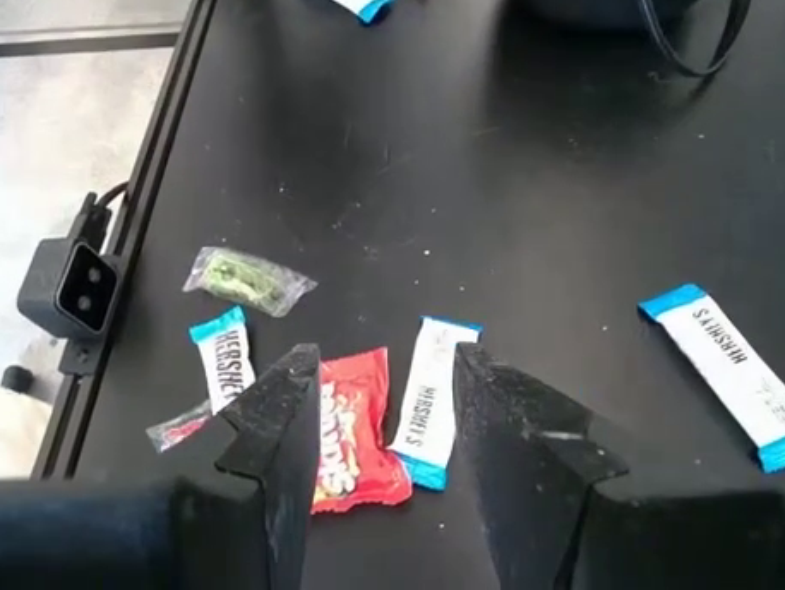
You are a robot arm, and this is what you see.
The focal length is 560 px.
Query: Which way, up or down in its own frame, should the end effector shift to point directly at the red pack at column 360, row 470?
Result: Down.
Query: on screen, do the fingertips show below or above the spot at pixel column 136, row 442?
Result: Above.
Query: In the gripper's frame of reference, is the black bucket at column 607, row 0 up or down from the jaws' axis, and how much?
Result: Up by 0.098 m.
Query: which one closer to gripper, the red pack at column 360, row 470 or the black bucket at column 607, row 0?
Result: The red pack.
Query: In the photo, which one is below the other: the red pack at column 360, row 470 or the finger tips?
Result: The red pack at column 360, row 470.
